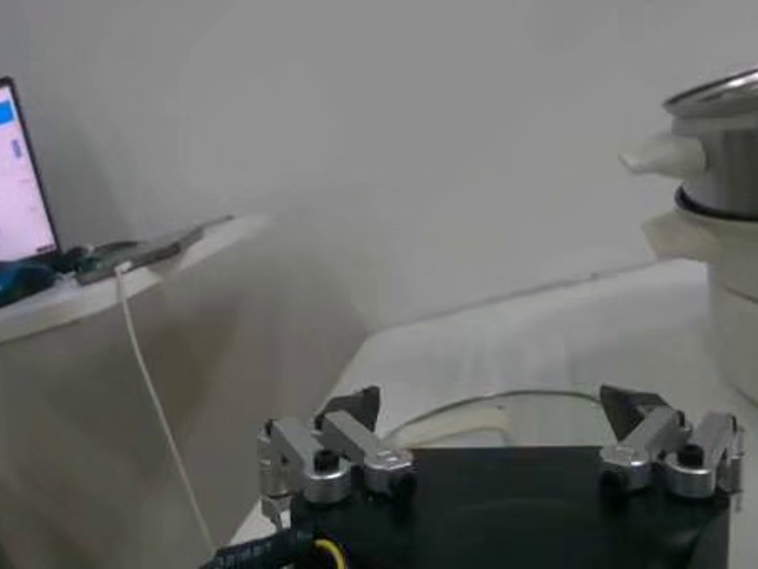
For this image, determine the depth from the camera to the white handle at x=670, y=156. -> approx. 354 mm
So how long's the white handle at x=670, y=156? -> approx. 45 mm
